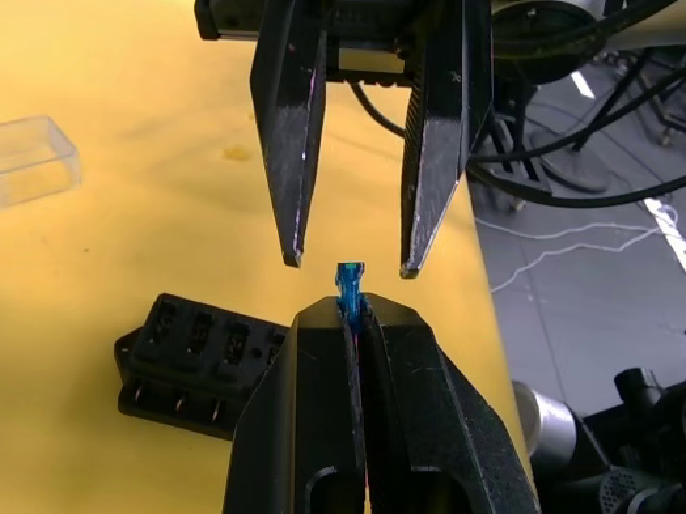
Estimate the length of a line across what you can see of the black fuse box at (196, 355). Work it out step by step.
Actual size ≈ 4.6 cm
Edges: (177, 425), (210, 306)
Size in the image = √((210 − 177)² + (425 − 306)²) = 123 px
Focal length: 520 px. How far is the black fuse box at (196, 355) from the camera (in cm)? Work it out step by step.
Depth = focal length × actual size / size in the image = 520 × 4.6 / 123 = 19.4 cm
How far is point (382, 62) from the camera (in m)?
0.154
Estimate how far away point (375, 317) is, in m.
0.083
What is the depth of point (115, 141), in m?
0.289
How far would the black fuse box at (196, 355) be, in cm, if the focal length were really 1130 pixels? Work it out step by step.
Depth = focal length × actual size / size in the image = 1130 × 4.6 / 123 = 42.3 cm
